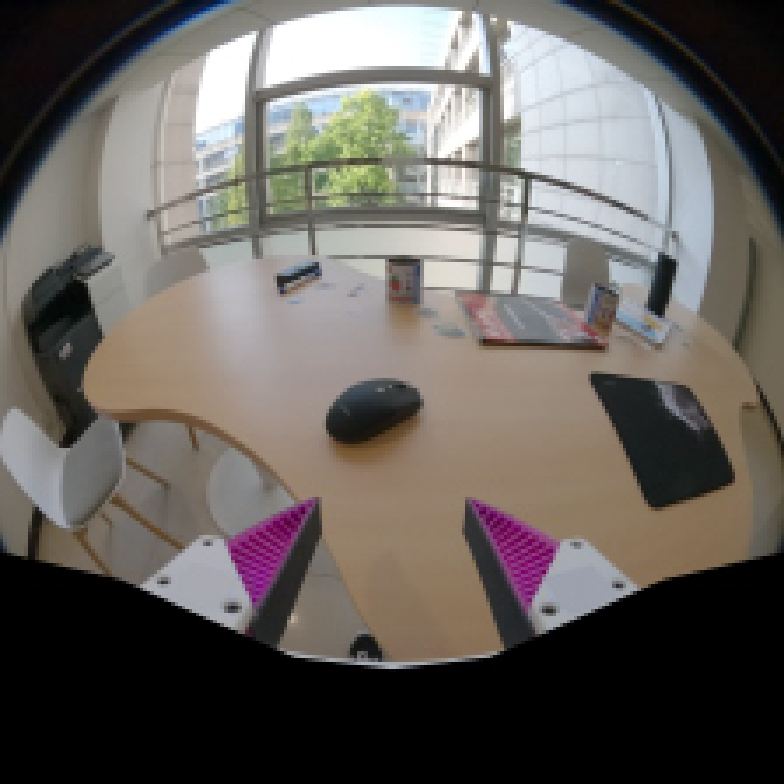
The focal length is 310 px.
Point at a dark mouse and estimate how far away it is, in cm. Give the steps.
Location: (365, 411)
Edge pixels: (327, 428), (411, 386)
Size in pixels = sqrt((411 - 327)**2 + (428 - 386)**2) = 94 px
Real size ~ 10.3 cm
Depth = focal length * real size / size in pixels = 310 * 10.3 / 94 = 34.0 cm
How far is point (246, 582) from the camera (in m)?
0.08
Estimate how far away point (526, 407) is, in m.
0.36
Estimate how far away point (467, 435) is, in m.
0.32
